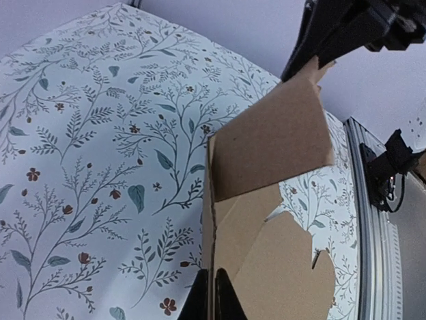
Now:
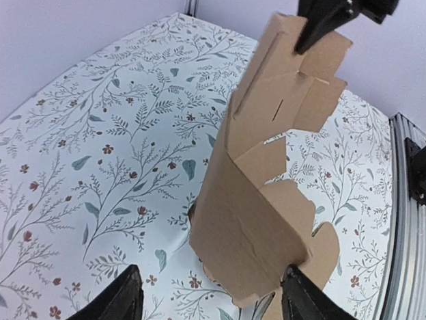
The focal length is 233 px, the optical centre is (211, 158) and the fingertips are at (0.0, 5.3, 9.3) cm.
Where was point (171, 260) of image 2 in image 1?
[131, 318]
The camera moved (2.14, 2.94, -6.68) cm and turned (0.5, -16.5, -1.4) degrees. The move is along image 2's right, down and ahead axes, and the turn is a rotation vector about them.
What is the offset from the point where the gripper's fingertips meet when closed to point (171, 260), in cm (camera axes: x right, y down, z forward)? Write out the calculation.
Same point in image 1: (131, 318)
Lens distortion: too large to triangulate
Depth by eye: about 25.3 cm
Right of the camera: about -4.7 cm
Down from the camera: about 11.9 cm
Offset = (right, down, depth) - fingertips = (-4.7, 11.9, 25.3) - (0.0, 5.3, 9.3) = (-4.7, 6.6, 16.0) cm
Between the fingers? no
